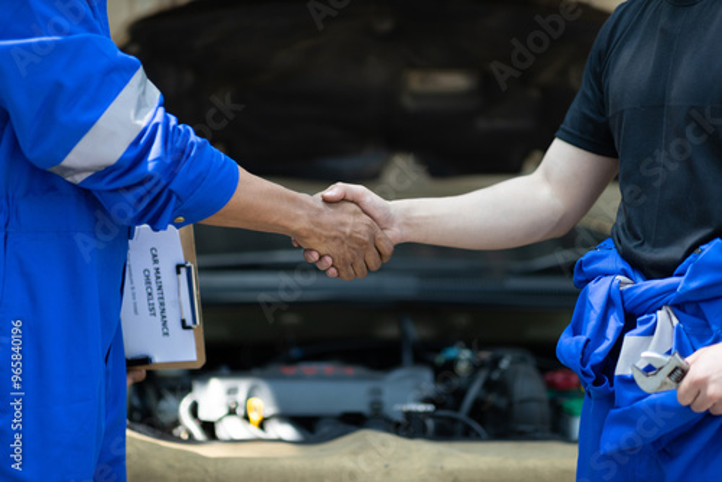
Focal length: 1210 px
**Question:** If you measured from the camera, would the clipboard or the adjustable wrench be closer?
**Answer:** The adjustable wrench is nearer.

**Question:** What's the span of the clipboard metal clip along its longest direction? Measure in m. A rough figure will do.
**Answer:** It's about 0.1 m long.

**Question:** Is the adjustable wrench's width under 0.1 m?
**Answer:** Yes.

